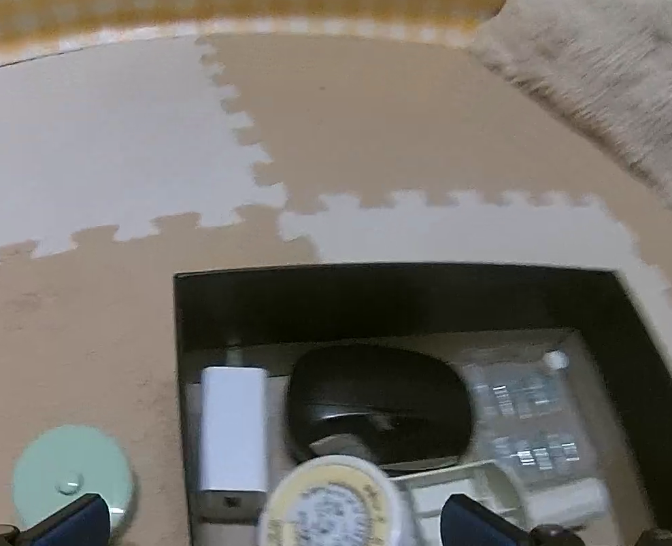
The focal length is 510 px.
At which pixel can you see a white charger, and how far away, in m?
(232, 436), 0.158 m

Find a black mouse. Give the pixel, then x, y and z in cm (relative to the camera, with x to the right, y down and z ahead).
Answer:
[377, 400], at (1.6, 4.7, 18.7)

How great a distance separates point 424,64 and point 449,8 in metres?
0.105

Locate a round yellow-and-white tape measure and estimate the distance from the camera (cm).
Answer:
[330,523], 14.7 cm

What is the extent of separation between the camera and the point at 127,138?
0.327m

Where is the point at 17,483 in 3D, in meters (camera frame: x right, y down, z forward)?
(-0.119, 0.074, 0.151)

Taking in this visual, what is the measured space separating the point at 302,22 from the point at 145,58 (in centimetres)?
17.5

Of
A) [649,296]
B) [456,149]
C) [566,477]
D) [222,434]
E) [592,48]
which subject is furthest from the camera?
[592,48]

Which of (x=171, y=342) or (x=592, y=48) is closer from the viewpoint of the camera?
(x=171, y=342)

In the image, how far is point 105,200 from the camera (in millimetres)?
280

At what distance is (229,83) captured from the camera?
15.87 inches

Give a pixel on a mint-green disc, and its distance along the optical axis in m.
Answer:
(69, 476), 0.157 m

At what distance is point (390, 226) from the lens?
1.011ft

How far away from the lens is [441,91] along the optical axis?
1.543 feet

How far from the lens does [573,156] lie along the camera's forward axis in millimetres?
450

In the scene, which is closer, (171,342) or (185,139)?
(171,342)

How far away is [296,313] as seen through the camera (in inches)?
7.48

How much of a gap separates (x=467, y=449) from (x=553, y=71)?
1.514 ft

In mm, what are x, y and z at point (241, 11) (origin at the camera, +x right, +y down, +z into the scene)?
(-87, -278, 474)

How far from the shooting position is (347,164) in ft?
1.131

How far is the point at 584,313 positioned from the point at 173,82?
35.0 cm

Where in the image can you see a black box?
[399, 284]
